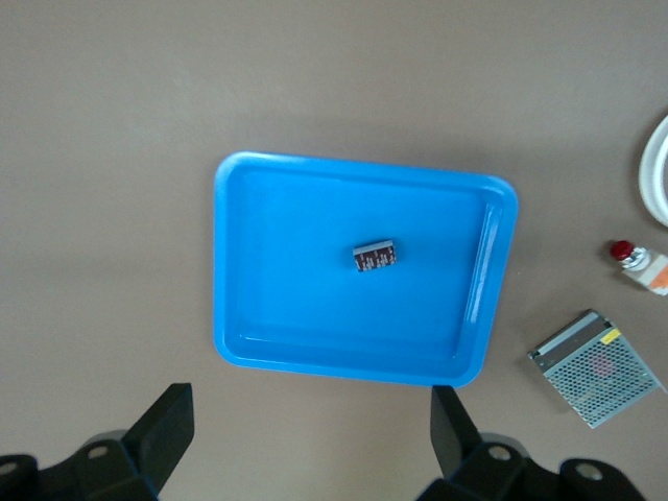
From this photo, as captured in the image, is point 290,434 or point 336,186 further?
point 290,434

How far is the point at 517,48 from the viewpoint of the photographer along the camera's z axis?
423mm

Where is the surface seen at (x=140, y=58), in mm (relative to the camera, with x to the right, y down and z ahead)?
(-212, -211, 432)

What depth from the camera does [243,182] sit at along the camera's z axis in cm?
46.2

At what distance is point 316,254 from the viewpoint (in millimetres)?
491

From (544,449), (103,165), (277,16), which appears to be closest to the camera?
(277,16)

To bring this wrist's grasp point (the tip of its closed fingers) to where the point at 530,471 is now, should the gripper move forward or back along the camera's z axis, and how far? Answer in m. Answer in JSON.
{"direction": "back", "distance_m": 0.062}

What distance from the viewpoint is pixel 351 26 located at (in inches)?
16.54

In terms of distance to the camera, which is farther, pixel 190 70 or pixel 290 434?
pixel 290 434

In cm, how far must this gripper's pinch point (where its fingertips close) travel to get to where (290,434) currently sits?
45.2

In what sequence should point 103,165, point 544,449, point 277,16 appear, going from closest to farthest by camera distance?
point 277,16 < point 103,165 < point 544,449

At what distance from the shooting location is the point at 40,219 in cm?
48.6

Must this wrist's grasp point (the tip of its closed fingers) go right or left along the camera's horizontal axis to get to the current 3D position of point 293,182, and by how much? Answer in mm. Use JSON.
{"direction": "left", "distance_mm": 40}

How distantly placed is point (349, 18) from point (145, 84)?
0.758ft

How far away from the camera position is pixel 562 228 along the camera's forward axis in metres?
0.477

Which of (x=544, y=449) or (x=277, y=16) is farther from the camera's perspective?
(x=544, y=449)

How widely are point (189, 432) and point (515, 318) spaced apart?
1.509 ft

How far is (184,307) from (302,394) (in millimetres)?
195

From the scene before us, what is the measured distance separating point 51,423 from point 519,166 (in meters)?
0.712

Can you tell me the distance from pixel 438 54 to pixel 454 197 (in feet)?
0.506

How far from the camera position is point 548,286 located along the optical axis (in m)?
0.498

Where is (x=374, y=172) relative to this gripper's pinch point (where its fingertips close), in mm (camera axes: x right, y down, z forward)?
(50, -151, 272)

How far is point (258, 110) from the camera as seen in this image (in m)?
0.446

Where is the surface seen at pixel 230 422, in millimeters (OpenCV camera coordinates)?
(-151, 235, 566)

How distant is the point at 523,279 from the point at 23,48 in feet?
2.044

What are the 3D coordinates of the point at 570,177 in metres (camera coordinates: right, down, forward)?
(0.267, -0.088, 0.460)

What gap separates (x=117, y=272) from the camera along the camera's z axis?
504mm
